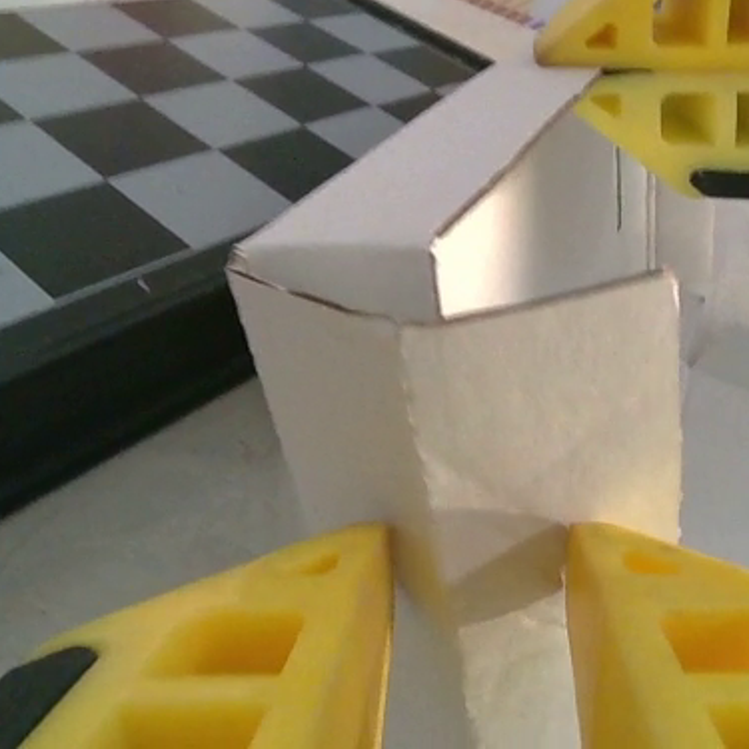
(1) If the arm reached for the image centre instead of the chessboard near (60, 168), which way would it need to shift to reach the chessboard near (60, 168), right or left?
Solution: left
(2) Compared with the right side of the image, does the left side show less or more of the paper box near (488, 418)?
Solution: less
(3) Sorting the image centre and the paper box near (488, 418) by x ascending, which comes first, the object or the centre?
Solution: the centre
